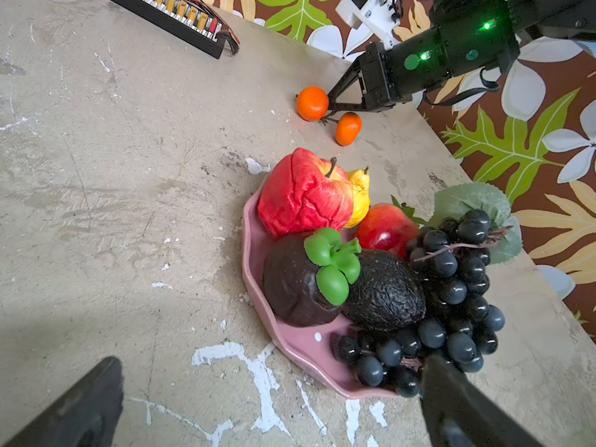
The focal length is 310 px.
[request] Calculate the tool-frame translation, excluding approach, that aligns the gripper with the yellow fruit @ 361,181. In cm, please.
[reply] right by 8.0 centimetres, down by 2.0 centimetres
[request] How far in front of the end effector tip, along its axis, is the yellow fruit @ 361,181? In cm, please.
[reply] 19.1 centimetres
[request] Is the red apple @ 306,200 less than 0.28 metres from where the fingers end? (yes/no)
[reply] yes
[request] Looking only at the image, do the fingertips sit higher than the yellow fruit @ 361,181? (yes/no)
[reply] no
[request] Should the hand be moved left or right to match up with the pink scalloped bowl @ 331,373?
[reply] right
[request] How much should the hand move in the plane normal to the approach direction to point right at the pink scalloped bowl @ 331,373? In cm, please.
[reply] right by 4.1 centimetres, down by 11.0 centimetres
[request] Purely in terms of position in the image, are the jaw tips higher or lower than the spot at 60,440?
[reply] higher
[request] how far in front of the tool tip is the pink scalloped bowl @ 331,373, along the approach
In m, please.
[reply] 0.079 metres
